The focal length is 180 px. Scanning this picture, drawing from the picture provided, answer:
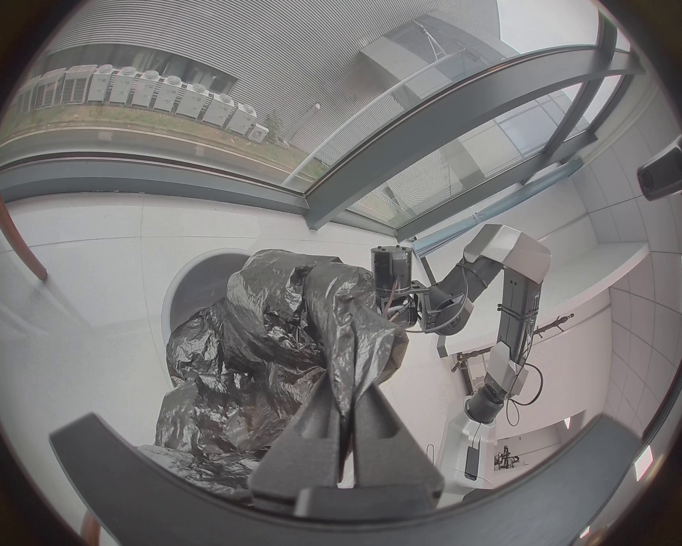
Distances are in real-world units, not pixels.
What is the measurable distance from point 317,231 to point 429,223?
1.497 m

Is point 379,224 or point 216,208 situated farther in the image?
point 379,224

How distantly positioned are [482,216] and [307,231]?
249.5cm

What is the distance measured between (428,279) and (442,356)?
1.276m

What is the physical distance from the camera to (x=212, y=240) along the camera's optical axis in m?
0.468

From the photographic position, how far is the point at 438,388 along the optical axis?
1410 mm

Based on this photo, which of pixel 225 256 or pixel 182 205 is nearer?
pixel 225 256

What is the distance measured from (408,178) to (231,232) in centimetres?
110.5

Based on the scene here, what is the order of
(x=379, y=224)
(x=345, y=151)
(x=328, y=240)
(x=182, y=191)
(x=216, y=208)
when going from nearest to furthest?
(x=182, y=191) → (x=216, y=208) → (x=345, y=151) → (x=328, y=240) → (x=379, y=224)

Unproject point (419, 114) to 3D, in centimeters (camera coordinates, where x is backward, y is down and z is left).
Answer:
(-51.8, -58.6, -28.8)

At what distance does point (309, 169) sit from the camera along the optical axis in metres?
0.708

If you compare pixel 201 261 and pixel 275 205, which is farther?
pixel 275 205

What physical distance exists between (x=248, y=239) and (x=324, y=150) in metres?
0.443

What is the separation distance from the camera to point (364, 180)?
0.674 metres

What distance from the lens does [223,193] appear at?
1.664 feet

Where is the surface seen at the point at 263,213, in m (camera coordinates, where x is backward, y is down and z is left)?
(-0.667, -0.232, 0.302)

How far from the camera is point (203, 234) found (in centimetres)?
44.8

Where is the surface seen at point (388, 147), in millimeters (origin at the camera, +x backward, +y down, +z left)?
(-605, -475, -177)

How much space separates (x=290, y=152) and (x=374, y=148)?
0.322 metres

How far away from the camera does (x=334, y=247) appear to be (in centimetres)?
97.5

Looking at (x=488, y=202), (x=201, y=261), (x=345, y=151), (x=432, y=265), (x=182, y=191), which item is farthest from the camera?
(x=432, y=265)

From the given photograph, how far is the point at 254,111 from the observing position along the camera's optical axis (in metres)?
0.378

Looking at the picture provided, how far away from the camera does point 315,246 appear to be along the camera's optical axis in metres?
0.849
